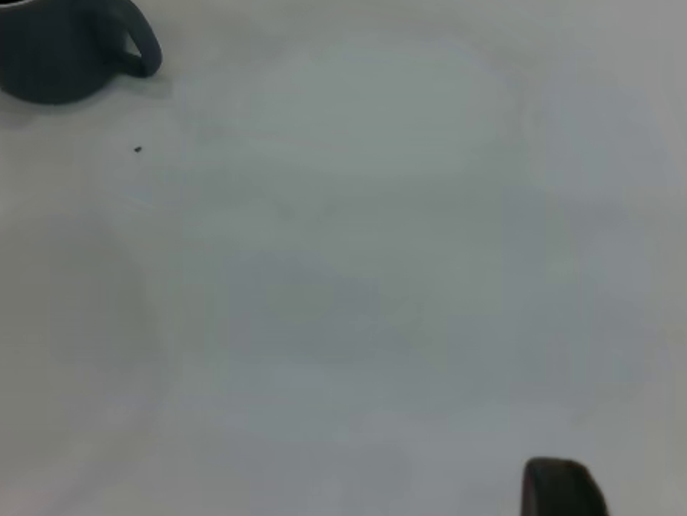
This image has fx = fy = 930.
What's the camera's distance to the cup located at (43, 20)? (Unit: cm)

55.6cm

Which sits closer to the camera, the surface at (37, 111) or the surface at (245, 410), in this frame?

the surface at (245, 410)

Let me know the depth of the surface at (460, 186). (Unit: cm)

57.3cm

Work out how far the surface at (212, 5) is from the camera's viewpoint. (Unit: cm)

66.2cm

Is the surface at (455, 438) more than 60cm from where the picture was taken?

no

